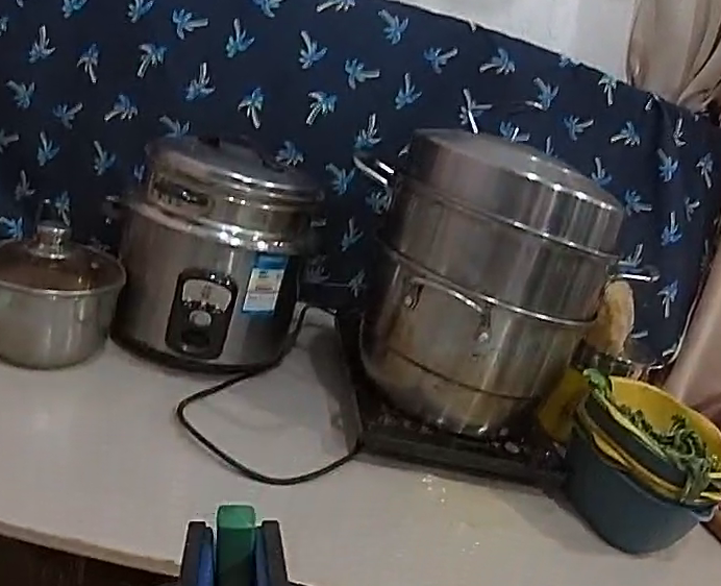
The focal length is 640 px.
Locate a rice cooker with one point.
column 212, row 260

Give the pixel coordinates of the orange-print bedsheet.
not visible

does the spot at pixel column 148, row 276 exceed 120 centimetres in distance from the camera
Write 1 for yes and 0 for no.
0

Checking: how far is the counter at column 76, row 447 from my camera right now? Report lengths in centimetres. Round it. Write numbers in words.
fifty-six centimetres

Locate a steel steamer pot with one point.
column 493, row 301

